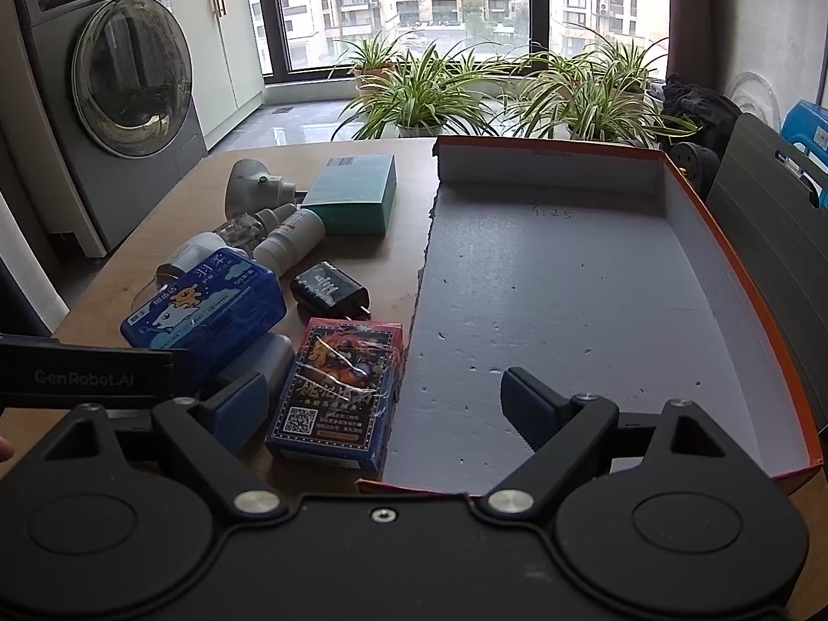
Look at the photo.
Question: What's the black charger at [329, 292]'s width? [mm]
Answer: 55 millimetres

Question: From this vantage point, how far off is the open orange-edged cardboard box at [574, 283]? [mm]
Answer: 294 millimetres

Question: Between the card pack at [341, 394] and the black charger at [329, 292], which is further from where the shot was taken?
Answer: The black charger

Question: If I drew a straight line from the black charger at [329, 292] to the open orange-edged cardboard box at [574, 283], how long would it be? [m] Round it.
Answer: 0.17 metres

